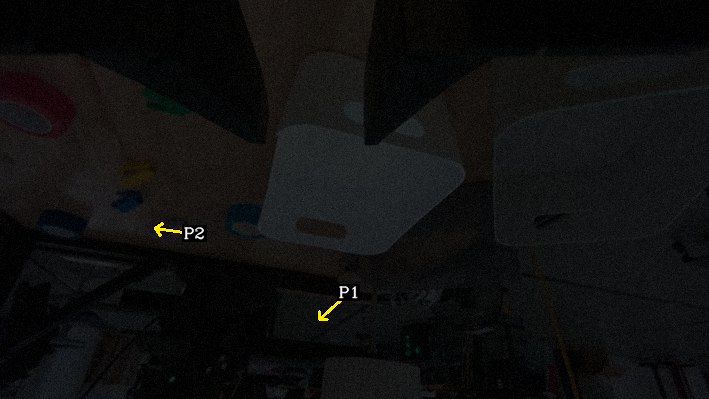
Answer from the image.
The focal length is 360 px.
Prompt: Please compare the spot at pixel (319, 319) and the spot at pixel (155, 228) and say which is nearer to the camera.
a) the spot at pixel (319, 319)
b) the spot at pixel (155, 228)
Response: b

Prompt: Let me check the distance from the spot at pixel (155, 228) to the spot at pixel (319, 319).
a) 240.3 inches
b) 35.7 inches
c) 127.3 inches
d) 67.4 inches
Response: c

